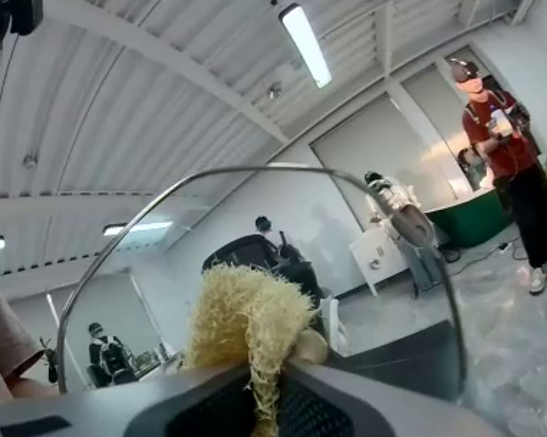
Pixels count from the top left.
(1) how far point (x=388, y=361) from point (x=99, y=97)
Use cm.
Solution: 231.2
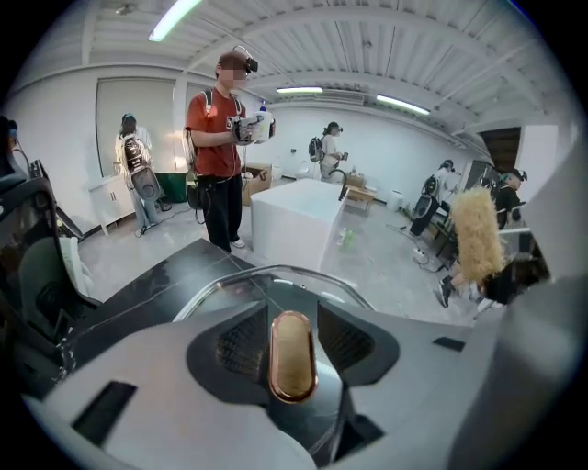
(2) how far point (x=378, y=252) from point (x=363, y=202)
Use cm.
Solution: 229.4
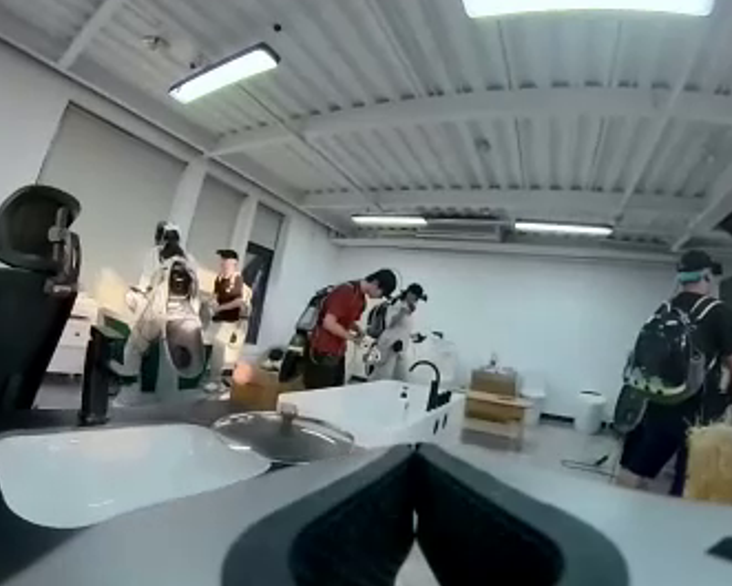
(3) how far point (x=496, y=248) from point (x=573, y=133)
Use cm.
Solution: 217.8
